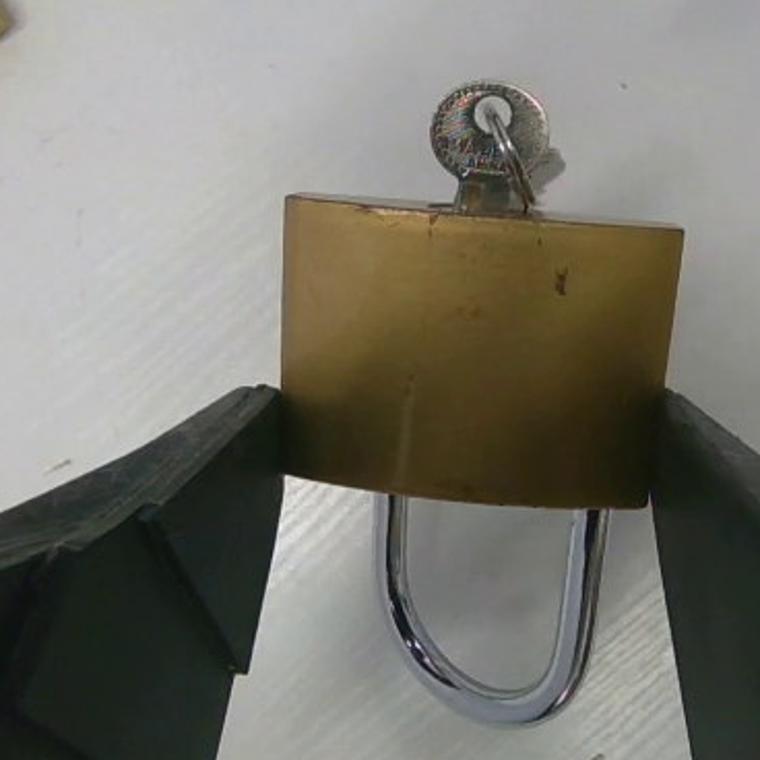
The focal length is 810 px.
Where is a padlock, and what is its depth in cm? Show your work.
Pixel: (476, 343)
Opposite edges: (283, 278), (674, 306)
Size in the image = √((674 − 283)² + (306 − 278)²) = 392 px
Real size ≈ 6.6 cm
Distance from the camera = focal length × real size / size in the image = 810 × 6.6 / 392 = 13.6 cm
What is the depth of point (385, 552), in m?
0.22
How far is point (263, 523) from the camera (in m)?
0.13
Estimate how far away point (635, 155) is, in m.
0.23
